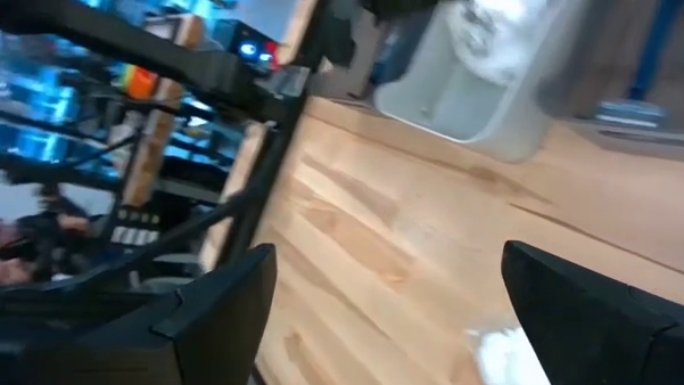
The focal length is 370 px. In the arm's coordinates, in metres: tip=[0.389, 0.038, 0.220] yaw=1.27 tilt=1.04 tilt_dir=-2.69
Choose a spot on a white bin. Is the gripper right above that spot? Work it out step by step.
White bin: pixel (479, 111)
Where the gripper would land: (633, 296)
Error right in the image ≈ -0.092 m
Error up in the image ≈ 0.183 m
Image right, in the arm's axes = (cos(yaw), sin(yaw)) = (cos(1.27), sin(1.27)) = (0.296, 0.955)
Image up, in the arm's axes = (-sin(yaw), cos(yaw)) = (-0.955, 0.296)
Move = error right × image right + error up × image up = -0.092 × (0.296, 0.955) + 0.183 × (-0.955, 0.296) = (-0.202, -0.034) m
Goal = tip + move = (0.389, 0.038) + (-0.202, -0.034) = (0.187, 0.004) m
Length of the move = √((-0.202)² + (-0.034)²) = 0.205 m
Lined up (within 0.02 m)? 0.205 ≥ 0.02, so no
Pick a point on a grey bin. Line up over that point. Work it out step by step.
Grey bin: pixel (593, 80)
Where the gripper would land: (633, 296)
Error right in the image ≈ 0.007 m (as if seen from straight overhead; perspective puts the point's pixel left of the landing spot)
Error up in the image ≈ 0.167 m
Image right, in the arm's axes = (cos(yaw), sin(yaw)) = (cos(1.27), sin(1.27)) = (0.296, 0.955)
Image up, in the arm's axes = (-sin(yaw), cos(yaw)) = (-0.955, 0.296)
Move = error right × image right + error up × image up = 0.007 × (0.296, 0.955) + 0.167 × (-0.955, 0.296) = (-0.157, 0.056) m
Goal = tip + move = (0.389, 0.038) + (-0.157, 0.056) = (0.232, 0.094) m
Length of the move = √((-0.157)² + 0.056²) = 0.167 m
Lined up already (within 0.02 m)? 0.167 ≥ 0.02, so no
